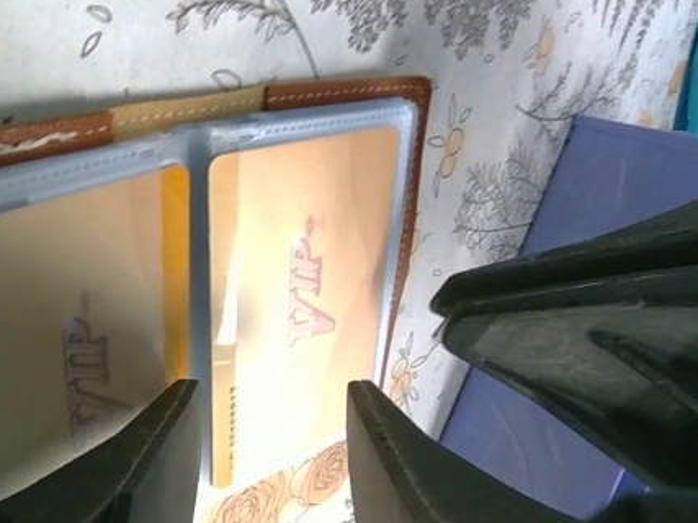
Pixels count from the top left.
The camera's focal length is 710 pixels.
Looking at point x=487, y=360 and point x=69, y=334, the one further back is point x=487, y=360.
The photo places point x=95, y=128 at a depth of 12.0 cm.
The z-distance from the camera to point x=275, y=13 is 15.4 cm.
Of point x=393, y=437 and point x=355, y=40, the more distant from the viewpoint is point x=355, y=40.
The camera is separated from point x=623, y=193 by 29.0 cm.
